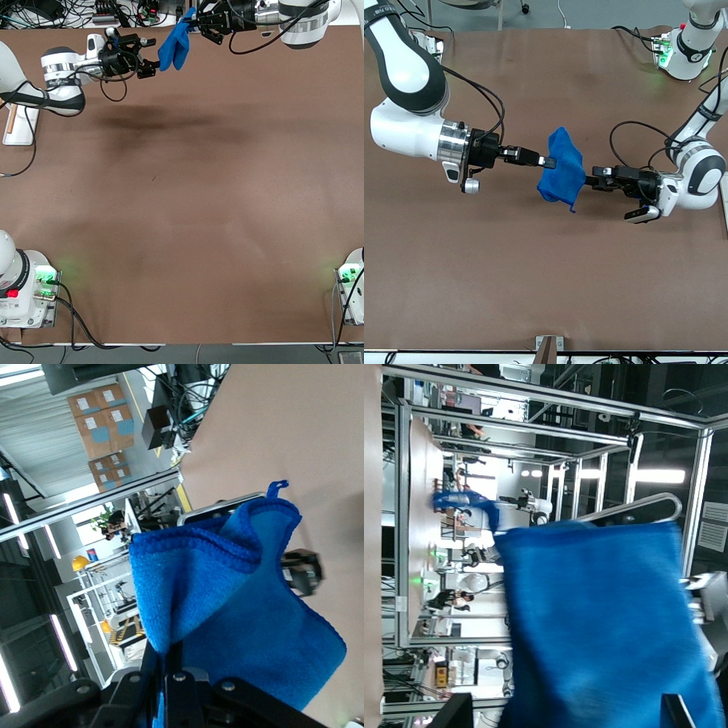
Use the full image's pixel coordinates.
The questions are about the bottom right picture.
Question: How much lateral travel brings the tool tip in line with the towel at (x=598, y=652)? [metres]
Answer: right by 0.014 metres

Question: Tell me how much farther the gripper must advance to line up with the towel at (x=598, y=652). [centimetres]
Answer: around 2.8 centimetres

